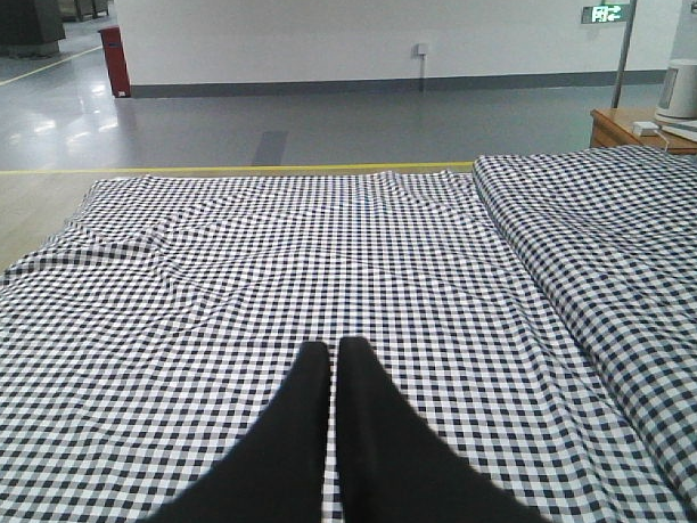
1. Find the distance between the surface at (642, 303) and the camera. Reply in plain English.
Seen from the camera, the surface at (642, 303) lies at a depth of 31.9 inches.
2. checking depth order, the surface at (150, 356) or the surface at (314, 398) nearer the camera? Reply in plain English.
Between the surface at (150, 356) and the surface at (314, 398), the one that comes first in depth is the surface at (314, 398).
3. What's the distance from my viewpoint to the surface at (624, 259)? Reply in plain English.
From where the picture was taken, the surface at (624, 259) is about 36.5 inches away.
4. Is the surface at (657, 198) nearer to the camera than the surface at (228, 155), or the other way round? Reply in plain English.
Between the surface at (228, 155) and the surface at (657, 198), the one closer to the camera is the surface at (657, 198).
